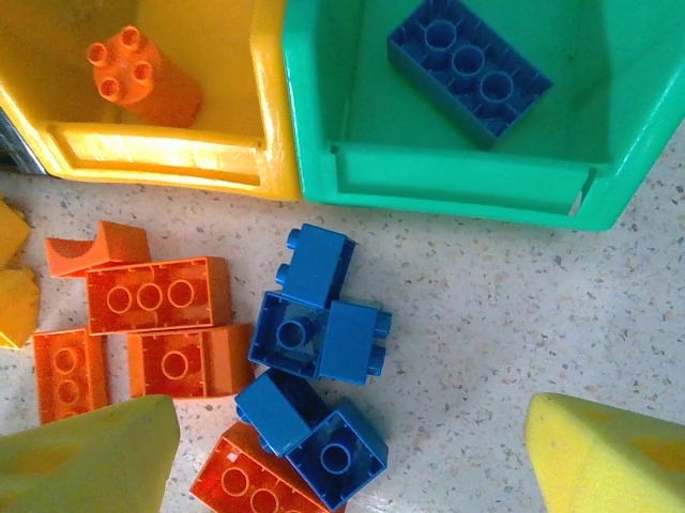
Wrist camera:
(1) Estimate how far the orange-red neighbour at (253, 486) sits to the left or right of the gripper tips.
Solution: 4.2 cm to the left
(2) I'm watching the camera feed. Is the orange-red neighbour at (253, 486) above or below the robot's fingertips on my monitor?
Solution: below
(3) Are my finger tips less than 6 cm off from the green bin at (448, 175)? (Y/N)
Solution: N
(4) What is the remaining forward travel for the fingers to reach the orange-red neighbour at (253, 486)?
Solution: 5.3 cm
